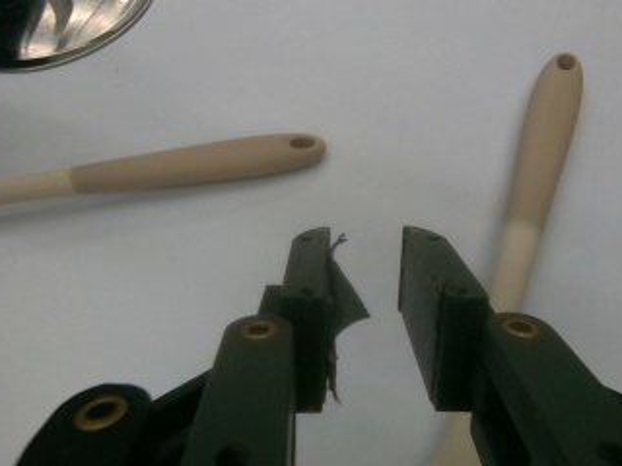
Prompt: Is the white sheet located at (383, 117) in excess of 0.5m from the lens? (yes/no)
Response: no

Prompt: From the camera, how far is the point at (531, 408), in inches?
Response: About 2.1in.

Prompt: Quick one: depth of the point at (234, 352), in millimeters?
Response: It's roughly 66mm from the lens.

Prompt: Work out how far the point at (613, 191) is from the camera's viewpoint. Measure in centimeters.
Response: It's 18.8cm away.

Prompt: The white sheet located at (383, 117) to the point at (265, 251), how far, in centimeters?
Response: Just about 9.9cm.

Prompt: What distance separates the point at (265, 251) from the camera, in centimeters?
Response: The point at (265, 251) sits about 19.7cm away.

